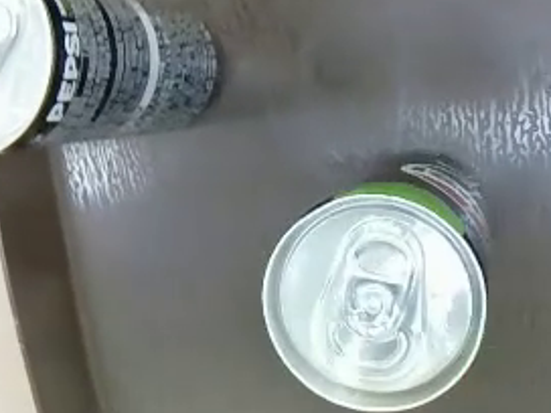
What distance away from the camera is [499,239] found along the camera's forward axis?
26.7cm

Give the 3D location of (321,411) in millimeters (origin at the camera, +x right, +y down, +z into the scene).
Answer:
(18, 87, 301)

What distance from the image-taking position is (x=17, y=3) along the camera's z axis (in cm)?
18.4

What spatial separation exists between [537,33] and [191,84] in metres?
0.13

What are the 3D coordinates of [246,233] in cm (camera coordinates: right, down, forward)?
(-1.2, 1.1, 29.8)

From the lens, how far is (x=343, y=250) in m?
0.16

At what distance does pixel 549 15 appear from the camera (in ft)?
0.82

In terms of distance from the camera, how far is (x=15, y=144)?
19.1 centimetres

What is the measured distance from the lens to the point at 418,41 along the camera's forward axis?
0.27 meters

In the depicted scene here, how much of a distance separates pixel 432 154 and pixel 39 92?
149mm

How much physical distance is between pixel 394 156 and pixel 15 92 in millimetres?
145

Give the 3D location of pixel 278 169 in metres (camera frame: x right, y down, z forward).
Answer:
(0.001, -0.015, 0.290)

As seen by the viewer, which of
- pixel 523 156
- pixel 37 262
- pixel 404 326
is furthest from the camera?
pixel 37 262

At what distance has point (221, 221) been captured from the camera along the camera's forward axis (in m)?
0.30

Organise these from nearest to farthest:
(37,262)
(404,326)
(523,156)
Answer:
1. (404,326)
2. (523,156)
3. (37,262)

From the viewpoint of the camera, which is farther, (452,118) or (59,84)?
(452,118)

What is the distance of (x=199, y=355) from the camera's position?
314mm

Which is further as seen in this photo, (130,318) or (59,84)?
(130,318)

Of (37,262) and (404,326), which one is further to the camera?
(37,262)

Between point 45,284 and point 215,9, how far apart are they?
0.464 feet

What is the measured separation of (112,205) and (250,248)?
66 mm

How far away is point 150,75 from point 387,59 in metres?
0.09

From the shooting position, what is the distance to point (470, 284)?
0.16 m
